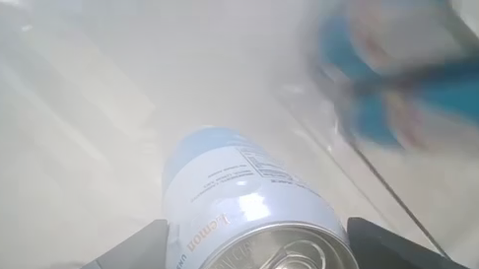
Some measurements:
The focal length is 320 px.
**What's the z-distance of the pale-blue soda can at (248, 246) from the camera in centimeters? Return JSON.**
{"value_cm": 8.7}

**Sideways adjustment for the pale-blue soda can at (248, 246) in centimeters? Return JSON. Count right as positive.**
{"right_cm": -0.5}

